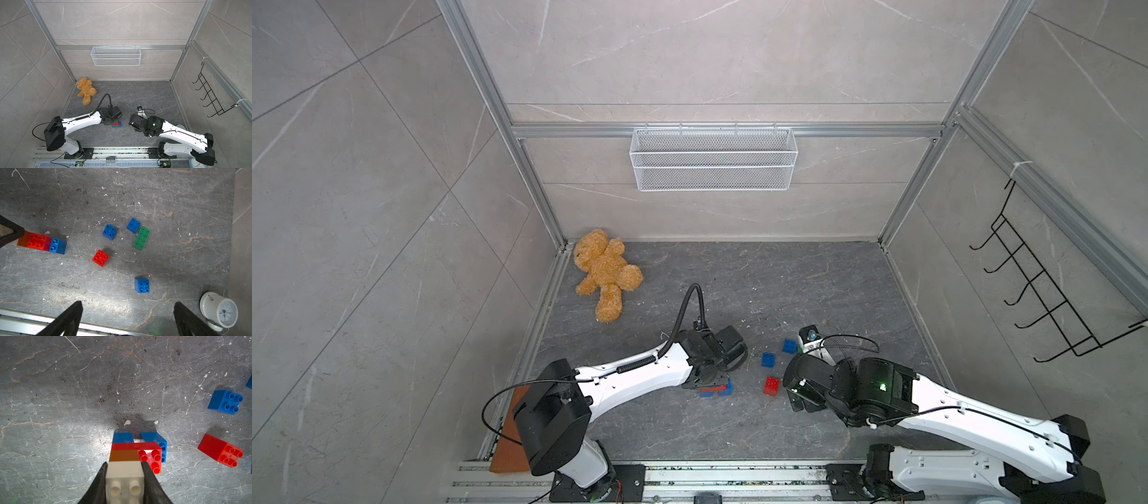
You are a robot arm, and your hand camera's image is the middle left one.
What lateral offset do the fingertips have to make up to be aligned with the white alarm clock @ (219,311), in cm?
25.6 cm to the right
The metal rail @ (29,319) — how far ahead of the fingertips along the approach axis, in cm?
7.5 cm
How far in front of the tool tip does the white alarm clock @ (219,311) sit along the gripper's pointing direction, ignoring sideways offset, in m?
0.110 m
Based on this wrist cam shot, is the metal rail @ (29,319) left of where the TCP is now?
yes
